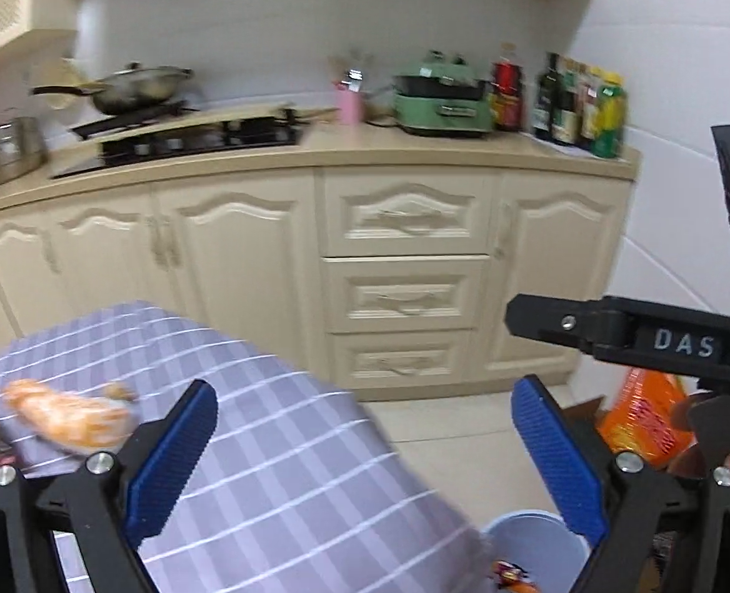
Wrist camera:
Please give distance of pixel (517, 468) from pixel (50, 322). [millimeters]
Approximately 1563 millimeters.

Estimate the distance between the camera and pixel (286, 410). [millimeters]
Approximately 294 millimeters.

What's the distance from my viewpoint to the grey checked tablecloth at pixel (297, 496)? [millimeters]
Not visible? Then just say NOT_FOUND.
Approximately 229 millimeters.

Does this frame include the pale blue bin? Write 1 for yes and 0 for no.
1

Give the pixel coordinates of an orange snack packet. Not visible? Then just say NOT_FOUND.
(69, 416)

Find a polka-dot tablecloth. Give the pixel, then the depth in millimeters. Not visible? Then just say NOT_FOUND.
NOT_FOUND

